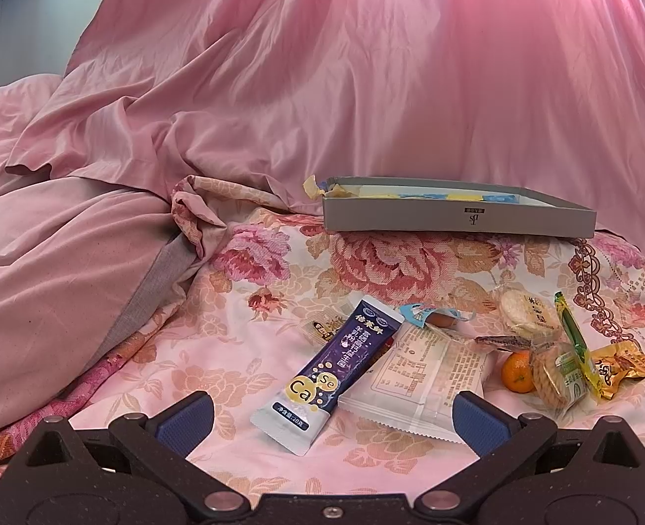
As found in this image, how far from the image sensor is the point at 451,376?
239 millimetres

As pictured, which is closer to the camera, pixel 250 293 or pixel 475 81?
pixel 250 293

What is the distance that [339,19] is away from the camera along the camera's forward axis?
2.028ft

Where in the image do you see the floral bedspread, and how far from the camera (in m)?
(379,271), 0.414 m

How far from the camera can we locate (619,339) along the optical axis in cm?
30.1

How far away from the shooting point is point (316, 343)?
332 millimetres

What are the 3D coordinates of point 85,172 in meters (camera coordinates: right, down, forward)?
(-0.321, -0.131, 0.420)

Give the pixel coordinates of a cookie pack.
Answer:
(558,373)

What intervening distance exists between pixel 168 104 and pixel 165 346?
18.59 inches

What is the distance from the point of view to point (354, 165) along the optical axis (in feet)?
2.059

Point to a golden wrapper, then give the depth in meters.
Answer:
[623, 368], 0.246 meters

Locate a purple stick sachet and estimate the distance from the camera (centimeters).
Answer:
[329,378], 26.1 centimeters

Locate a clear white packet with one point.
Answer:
(423,380)

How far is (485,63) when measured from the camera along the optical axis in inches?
22.88

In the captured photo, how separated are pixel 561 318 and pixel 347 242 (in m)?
0.247

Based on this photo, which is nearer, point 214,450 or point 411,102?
point 214,450

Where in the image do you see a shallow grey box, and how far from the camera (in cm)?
[458,212], 37.6 cm

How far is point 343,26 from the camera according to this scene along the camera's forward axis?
2.024 feet

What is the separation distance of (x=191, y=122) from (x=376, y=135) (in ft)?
1.011

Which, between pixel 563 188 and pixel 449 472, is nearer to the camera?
pixel 449 472

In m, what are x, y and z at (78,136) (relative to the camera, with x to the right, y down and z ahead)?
(-0.404, -0.221, 0.495)

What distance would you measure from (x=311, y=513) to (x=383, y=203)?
351mm

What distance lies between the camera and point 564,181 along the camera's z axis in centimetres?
59.5
